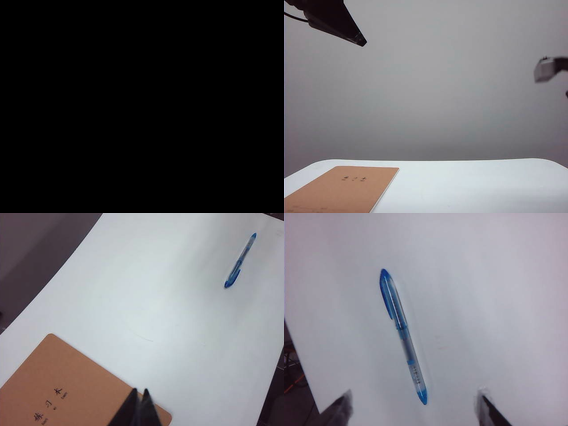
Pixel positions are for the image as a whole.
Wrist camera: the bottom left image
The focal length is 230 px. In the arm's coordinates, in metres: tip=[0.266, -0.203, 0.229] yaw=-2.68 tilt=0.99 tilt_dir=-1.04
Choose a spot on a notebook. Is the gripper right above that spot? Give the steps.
Notebook: pixel (73, 383)
Where the gripper would land: (172, 418)
Offset right in the picture ≈ -0.158 m
Offset up in the picture ≈ 0.045 m
Picture right, in the arm's axes = (cos(yaw), sin(yaw)) = (cos(-2.68), sin(-2.68)) = (-0.895, -0.445)
Picture up, in the arm's axes = (-sin(yaw), cos(yaw)) = (0.445, -0.895)
Move = offset right × picture right + offset up × picture up = -0.158 × (-0.895, -0.445) + 0.045 × (0.445, -0.895) = (0.161, 0.030) m
New position = tip + move = (0.266, -0.203) + (0.161, 0.030) = (0.427, -0.173) m
Length of the move = √(0.161² + 0.030²) = 0.164 m
Lined up (within 0.02 m)? 0.164 ≥ 0.02, so no
